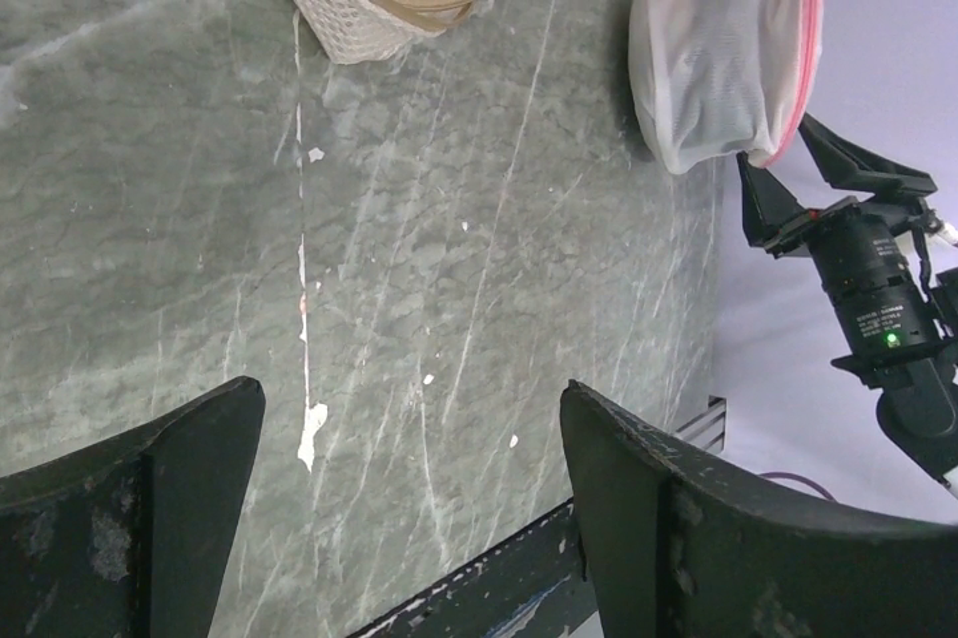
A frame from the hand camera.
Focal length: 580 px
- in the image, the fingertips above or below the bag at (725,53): below
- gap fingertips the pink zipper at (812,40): 39.2 centimeters
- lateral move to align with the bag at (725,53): 20.3 centimeters to the right
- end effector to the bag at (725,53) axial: 30.8 centimeters
